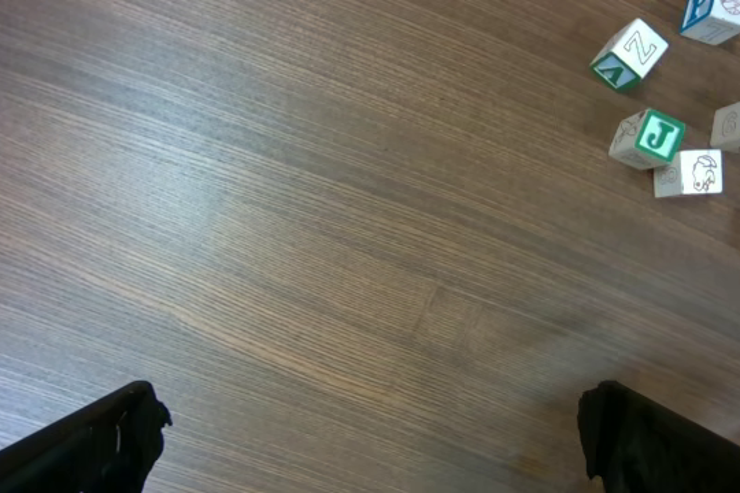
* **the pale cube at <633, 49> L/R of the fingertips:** Right
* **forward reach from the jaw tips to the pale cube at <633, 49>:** 264 mm
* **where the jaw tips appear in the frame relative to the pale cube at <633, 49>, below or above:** Below
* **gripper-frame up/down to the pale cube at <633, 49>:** Up by 61 mm
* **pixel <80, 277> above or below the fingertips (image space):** Above
